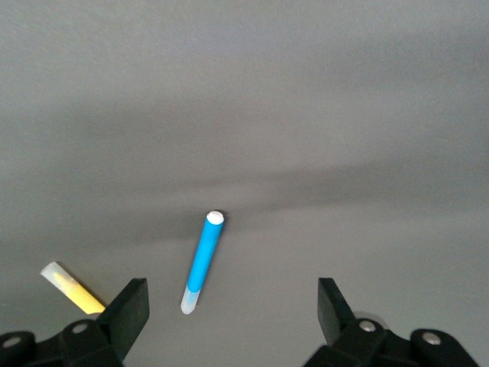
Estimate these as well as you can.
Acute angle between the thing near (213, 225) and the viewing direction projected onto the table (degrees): 15
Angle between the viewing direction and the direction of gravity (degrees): 28
